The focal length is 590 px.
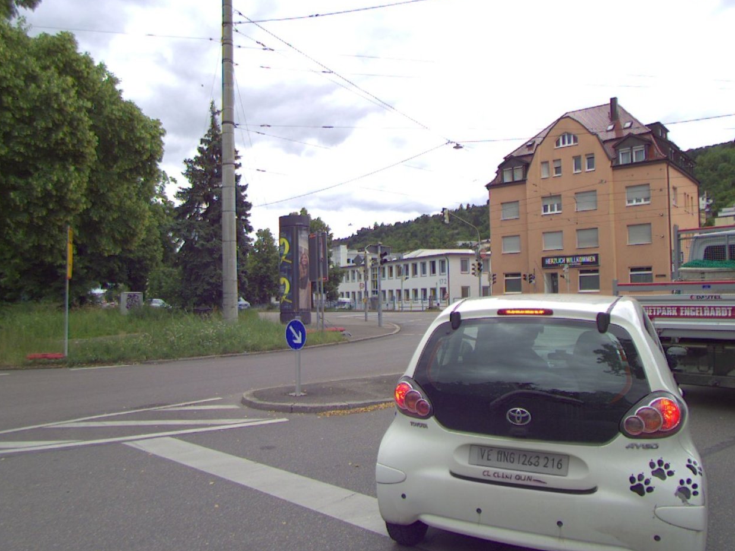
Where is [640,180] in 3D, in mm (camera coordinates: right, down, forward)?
(22686, -7616, 50935)

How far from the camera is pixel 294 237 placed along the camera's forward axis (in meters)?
26.4

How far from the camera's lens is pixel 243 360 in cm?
1323

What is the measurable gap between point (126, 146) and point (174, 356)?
7218 mm

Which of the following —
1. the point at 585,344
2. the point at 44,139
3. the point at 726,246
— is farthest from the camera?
the point at 44,139

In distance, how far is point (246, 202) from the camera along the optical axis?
104ft

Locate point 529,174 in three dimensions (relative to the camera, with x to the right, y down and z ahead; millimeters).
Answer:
(14935, -9110, 56115)

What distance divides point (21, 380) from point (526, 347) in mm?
9631

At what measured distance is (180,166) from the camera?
31.0 meters

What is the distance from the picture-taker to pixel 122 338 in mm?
17275

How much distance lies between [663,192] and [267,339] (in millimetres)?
43445

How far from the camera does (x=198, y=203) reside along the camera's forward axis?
31966mm

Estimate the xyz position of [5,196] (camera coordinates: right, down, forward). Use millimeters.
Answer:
(-9705, -2022, 14935)

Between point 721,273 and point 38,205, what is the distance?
15.1m

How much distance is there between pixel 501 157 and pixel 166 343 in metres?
47.6

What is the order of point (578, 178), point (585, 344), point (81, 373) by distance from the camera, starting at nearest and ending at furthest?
1. point (585, 344)
2. point (81, 373)
3. point (578, 178)

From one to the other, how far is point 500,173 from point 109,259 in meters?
38.2

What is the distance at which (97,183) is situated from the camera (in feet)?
58.3

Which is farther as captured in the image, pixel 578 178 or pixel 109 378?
pixel 578 178

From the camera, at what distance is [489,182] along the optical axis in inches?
2308

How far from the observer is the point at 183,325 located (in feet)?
61.7

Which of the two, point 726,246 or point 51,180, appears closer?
point 726,246

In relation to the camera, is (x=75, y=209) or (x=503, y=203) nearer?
(x=75, y=209)
